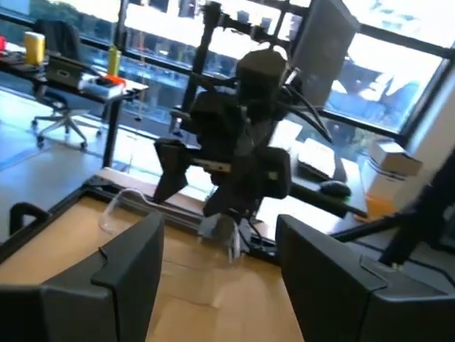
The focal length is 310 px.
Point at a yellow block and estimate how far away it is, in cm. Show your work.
Position in the image: (33, 38)
Opposite edges: (35, 32), (35, 64)
Apparent size = 64 − 32 = 32 px
Real size ≈ 20.6 cm
Distance = focal length × real size / apparent size = 310 × 20.6 / 32 = 199.6 cm
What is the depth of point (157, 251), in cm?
8.7
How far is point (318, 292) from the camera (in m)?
0.076
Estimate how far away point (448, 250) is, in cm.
306.0
